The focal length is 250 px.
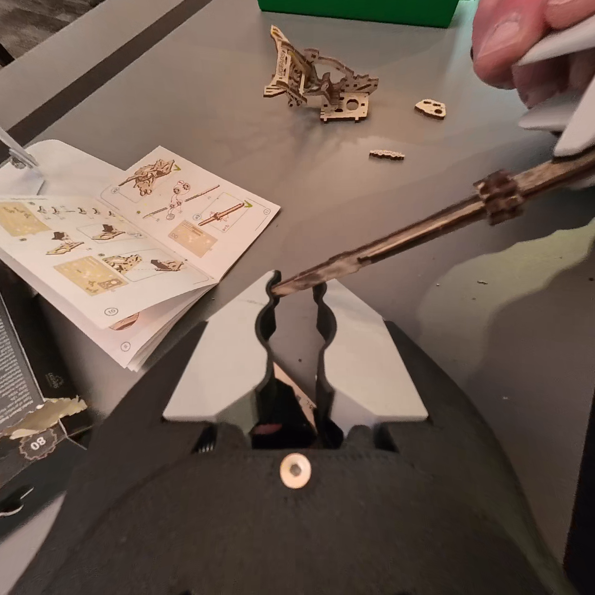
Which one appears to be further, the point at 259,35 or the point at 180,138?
the point at 259,35

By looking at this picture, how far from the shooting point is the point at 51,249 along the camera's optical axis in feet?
0.56

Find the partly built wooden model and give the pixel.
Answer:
[319,87]

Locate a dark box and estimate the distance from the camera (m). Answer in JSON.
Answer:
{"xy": [19, 370], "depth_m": 0.161}

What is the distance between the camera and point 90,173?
0.26m

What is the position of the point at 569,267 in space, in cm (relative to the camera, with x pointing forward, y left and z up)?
(18.7, -20.4, 2.2)

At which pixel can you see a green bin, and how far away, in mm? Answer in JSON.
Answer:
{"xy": [354, 9], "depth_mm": 327}

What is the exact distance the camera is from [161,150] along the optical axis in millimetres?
268

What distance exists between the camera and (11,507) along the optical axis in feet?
0.48

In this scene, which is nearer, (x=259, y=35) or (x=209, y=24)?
(x=259, y=35)

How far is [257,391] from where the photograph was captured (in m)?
0.07

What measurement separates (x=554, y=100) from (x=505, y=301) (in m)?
0.12

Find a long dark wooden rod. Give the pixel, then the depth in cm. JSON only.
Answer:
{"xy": [418, 231], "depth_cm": 8.1}

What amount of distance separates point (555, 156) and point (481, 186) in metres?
0.02

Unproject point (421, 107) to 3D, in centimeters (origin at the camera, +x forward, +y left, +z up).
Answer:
(25.7, -12.8, 19.6)

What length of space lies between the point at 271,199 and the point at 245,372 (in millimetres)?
198

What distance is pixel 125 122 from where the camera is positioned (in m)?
0.29

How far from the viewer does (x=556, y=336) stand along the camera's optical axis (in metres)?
0.17

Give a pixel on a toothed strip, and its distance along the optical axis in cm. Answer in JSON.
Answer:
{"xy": [386, 154], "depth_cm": 23.8}

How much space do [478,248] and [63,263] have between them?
11.81 inches

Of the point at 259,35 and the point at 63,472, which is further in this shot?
the point at 259,35

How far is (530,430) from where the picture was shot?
0.495 ft

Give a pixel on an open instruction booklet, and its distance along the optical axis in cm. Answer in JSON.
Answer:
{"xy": [129, 238], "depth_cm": 20.7}
